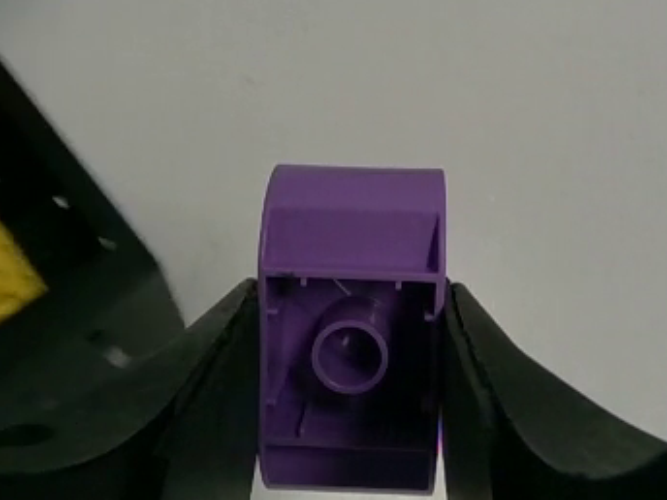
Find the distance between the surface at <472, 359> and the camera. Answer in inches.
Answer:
4.1
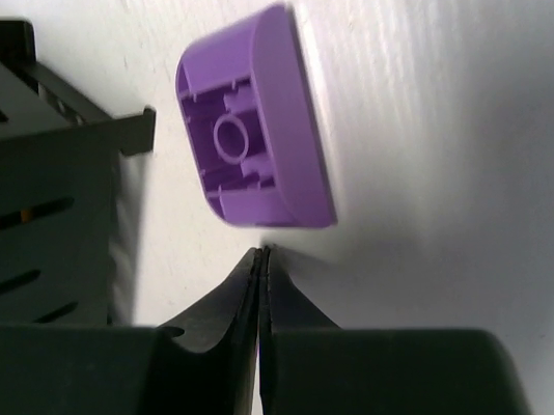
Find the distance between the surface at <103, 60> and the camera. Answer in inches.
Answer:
7.0
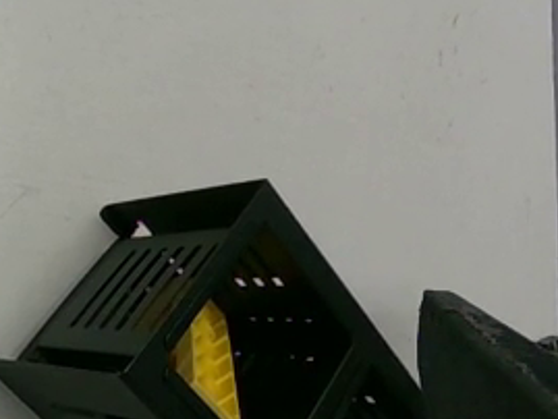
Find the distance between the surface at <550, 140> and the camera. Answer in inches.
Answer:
31.1
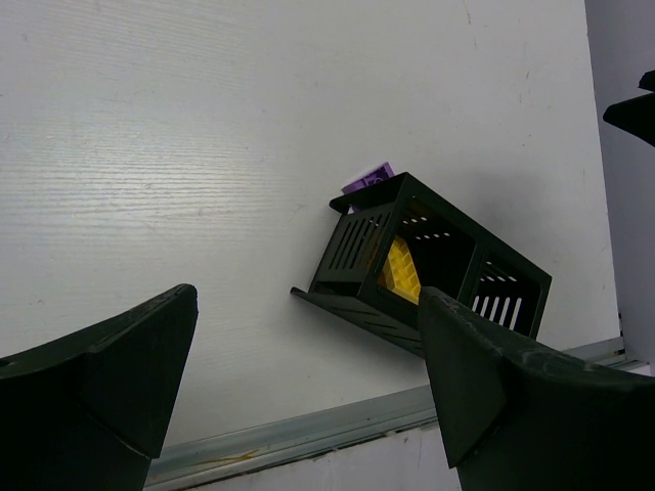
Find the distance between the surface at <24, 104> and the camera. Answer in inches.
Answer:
12.3
